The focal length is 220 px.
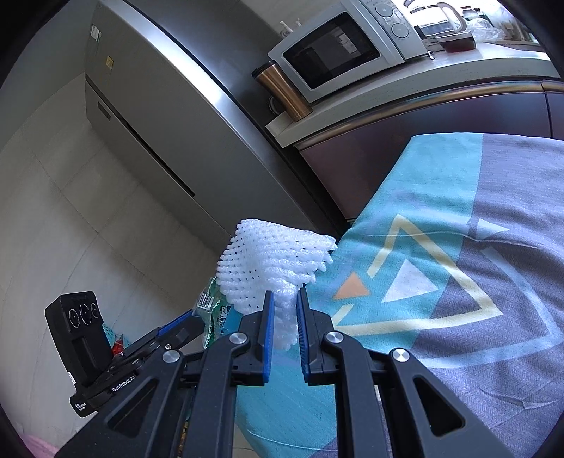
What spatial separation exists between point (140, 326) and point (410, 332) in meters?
1.37

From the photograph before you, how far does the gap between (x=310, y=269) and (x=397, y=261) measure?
10.0 centimetres

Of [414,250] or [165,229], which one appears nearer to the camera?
[414,250]

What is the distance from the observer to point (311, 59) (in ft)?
1.58

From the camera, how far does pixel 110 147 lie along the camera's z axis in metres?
0.87

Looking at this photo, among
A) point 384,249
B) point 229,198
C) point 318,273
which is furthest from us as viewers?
point 229,198

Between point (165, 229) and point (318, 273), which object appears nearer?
point (318, 273)

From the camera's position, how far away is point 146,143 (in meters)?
0.74

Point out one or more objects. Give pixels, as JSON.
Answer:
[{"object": "white foam fruit net", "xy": [271, 257]}]

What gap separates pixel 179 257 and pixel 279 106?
1.05 metres

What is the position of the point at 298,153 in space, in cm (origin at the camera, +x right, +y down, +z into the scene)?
(4.7, -28.7, 64.5)

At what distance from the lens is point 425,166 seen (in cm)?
22.0

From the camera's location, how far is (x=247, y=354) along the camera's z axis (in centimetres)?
7.1

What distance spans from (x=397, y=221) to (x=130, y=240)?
130.6 cm

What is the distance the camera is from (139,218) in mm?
1072

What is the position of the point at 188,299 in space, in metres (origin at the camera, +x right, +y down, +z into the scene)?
(-0.610, 0.359, 1.253)

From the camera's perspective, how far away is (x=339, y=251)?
230 mm

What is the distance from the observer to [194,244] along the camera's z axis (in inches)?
51.28
